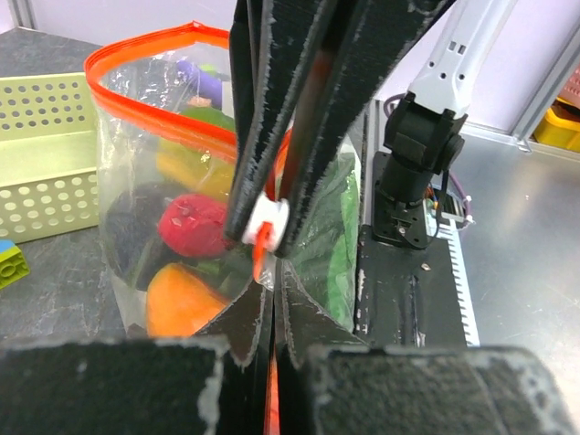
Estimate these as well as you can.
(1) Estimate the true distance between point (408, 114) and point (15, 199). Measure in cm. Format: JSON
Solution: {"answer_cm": 41.2}
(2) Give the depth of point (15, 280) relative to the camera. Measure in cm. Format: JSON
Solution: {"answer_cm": 36.1}
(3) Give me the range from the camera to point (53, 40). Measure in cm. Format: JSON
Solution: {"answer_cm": 74.1}
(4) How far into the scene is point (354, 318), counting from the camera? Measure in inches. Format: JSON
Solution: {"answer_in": 15.8}
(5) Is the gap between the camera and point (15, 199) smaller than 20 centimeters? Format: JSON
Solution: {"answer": false}
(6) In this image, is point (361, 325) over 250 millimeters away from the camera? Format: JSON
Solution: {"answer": true}
